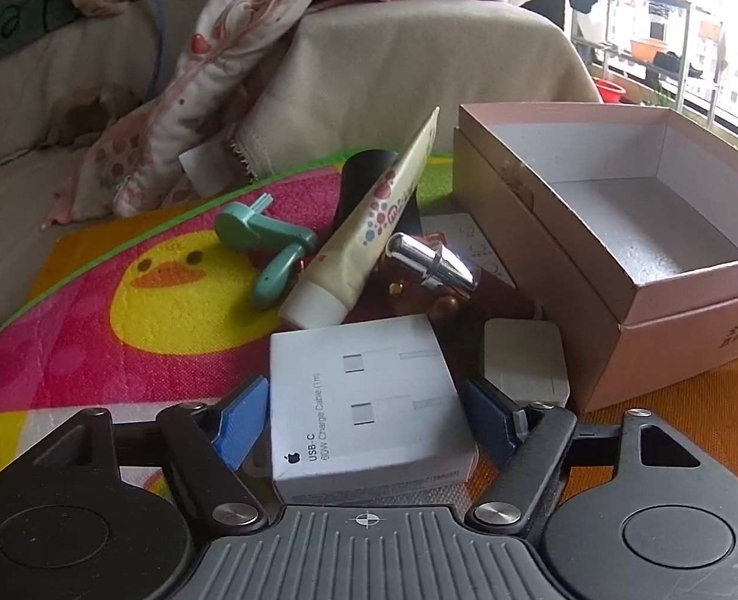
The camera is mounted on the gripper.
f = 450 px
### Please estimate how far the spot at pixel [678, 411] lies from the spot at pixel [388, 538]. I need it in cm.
Roughly 17.3 cm.

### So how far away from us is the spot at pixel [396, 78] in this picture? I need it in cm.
It's roughly 34.8 cm from the lens.

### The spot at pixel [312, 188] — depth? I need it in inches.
Roughly 12.9 in.

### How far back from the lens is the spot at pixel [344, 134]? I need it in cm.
That's 37.1 cm.

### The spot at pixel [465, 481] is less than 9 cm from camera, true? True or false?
false

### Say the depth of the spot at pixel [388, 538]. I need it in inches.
The depth is 2.2 in.

